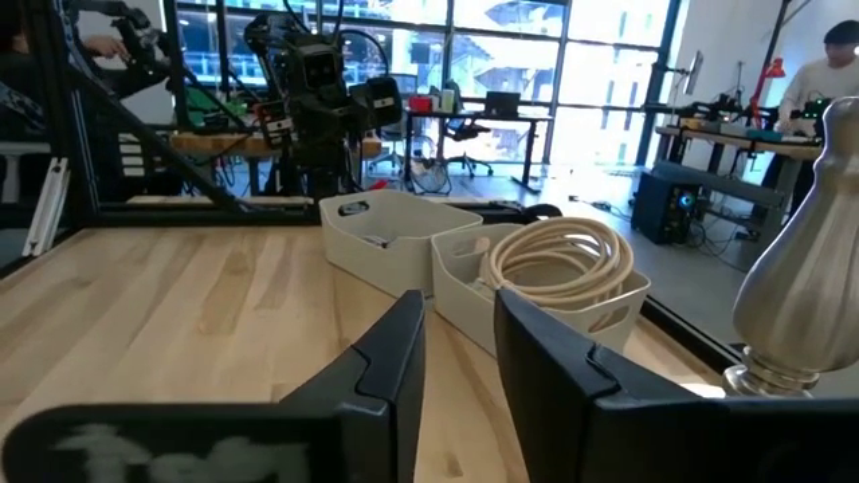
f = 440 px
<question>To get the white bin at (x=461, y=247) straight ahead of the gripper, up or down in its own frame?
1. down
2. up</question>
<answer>1</answer>
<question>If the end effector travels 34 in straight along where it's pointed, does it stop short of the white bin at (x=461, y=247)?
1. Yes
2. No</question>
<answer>2</answer>
